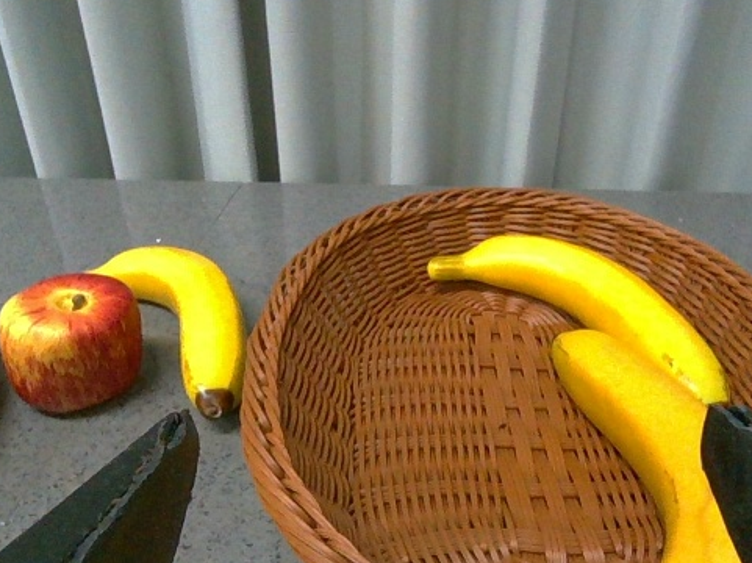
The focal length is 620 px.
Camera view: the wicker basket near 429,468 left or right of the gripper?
From what I can see, right.
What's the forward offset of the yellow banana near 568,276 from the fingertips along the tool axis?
About 25.6 centimeters along the axis.
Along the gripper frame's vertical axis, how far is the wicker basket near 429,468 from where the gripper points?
Shift 14.6 centimeters down.
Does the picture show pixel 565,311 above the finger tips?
Yes.
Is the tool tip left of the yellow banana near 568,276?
yes
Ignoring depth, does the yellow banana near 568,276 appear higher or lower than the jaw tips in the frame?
The yellow banana near 568,276 is higher in the frame.
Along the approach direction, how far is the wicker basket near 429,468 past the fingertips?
Roughly 12.9 centimeters ahead of the tips.
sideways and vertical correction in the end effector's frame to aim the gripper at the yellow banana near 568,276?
The gripper should go 10.6 centimeters right and 11.6 centimeters down.
